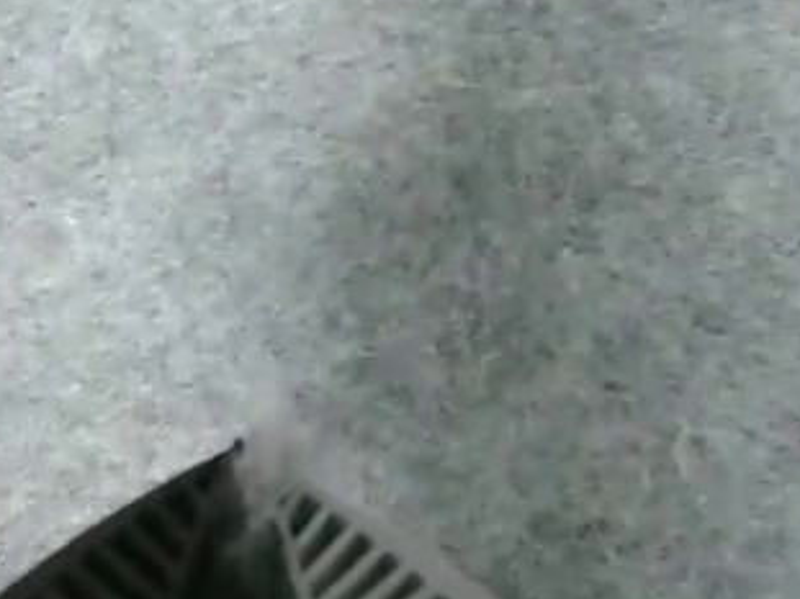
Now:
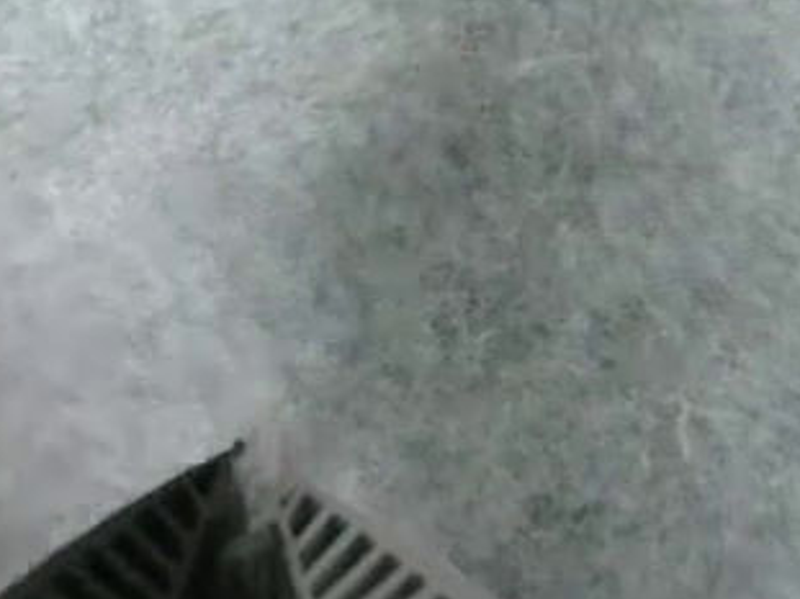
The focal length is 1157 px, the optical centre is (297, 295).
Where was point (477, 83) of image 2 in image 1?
[482, 115]
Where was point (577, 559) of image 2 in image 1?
[579, 574]
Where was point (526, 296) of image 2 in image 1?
[529, 320]
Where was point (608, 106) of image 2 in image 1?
[610, 137]
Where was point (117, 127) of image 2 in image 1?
[132, 159]
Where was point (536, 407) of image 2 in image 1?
[539, 428]
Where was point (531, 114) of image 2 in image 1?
[534, 144]
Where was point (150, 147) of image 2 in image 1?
[164, 176]
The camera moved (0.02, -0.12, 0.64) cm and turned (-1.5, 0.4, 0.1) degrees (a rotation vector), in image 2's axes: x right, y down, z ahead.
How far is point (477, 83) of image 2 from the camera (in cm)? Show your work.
In image 1: (482, 115)
Lens distortion: small
With the camera's turn undone = (482, 115) rotated by (1.5, -0.4, -0.1) degrees = (474, 84)
Disparity in x = 474 - 477 = -3 px, too small to triangulate
Depth ≈ 23.6 cm
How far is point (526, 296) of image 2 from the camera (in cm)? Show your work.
In image 1: (529, 320)
Lens distortion: small
With the camera's turn undone = (529, 320) rotated by (1.5, -0.4, -0.1) degrees = (521, 289)
Disparity in y = 289 - 296 = -7 px, too small to triangulate
Depth ≈ 21.8 cm
